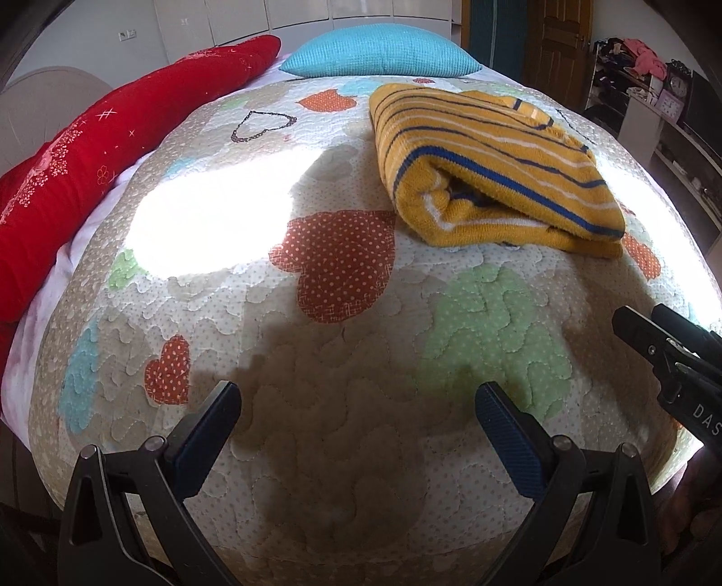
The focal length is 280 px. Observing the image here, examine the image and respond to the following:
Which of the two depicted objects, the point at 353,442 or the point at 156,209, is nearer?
the point at 353,442

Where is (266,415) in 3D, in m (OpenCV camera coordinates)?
(-0.043, 0.054, 0.120)

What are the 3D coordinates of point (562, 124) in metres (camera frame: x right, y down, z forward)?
(0.350, -0.304, 0.306)

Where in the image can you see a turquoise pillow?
(384, 57)

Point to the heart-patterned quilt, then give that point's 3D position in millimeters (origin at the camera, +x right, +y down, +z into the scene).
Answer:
[343,361], at (-7, 29, 132)

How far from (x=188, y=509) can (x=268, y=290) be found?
0.446 feet

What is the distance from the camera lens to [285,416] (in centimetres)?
11.9

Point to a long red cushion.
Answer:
(90, 158)

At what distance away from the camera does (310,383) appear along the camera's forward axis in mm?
128

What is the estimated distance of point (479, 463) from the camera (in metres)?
0.100

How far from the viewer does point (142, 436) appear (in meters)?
0.109

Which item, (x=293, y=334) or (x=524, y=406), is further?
(x=293, y=334)

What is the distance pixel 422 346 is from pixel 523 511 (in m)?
0.101

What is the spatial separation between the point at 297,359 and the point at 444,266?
0.099 meters

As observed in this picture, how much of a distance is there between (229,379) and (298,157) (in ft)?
0.750

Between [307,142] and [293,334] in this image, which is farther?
[307,142]

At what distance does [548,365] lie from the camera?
120 millimetres

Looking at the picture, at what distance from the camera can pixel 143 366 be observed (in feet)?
0.442

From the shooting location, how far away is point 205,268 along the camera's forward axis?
180 mm

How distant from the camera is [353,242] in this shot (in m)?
0.176
